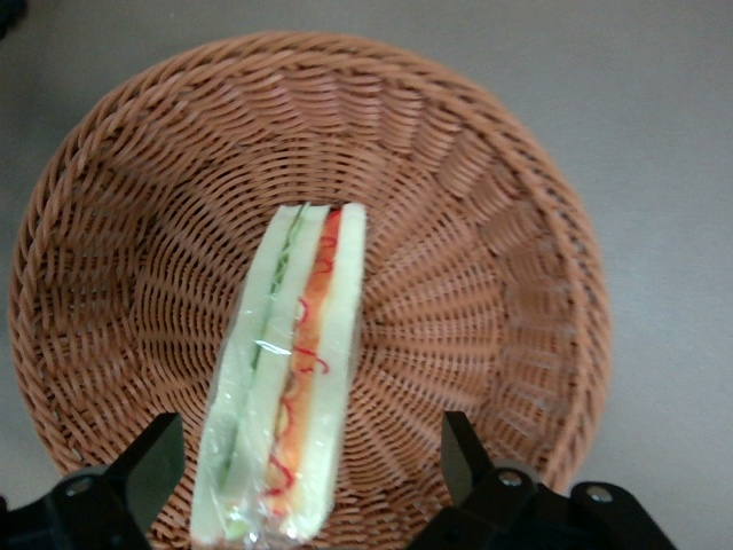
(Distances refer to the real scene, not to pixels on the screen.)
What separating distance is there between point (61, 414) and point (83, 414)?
0.39 inches

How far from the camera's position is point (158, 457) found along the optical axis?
0.129m

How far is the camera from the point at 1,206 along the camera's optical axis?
267 millimetres

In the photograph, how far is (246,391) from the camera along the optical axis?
160mm

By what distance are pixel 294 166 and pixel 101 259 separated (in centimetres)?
11.6

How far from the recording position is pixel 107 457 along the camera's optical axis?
9.65 inches

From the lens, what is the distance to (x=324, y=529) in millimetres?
265

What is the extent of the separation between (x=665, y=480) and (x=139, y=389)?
32.9 cm

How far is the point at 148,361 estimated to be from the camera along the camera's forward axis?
265mm

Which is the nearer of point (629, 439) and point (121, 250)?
point (121, 250)

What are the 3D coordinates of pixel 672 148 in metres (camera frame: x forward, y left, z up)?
(0.241, -0.166, 0.072)

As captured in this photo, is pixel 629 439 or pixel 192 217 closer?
pixel 192 217

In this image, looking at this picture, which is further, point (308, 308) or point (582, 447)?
point (582, 447)

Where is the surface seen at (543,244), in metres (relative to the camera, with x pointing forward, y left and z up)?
(0.208, -0.082, 0.017)

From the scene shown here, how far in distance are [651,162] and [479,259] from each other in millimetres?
109

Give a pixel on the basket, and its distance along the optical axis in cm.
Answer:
(481, 229), 23.7 cm

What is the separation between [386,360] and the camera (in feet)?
0.835

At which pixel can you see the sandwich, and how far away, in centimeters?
(292, 379), 16.4 centimeters

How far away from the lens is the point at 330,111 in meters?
0.219
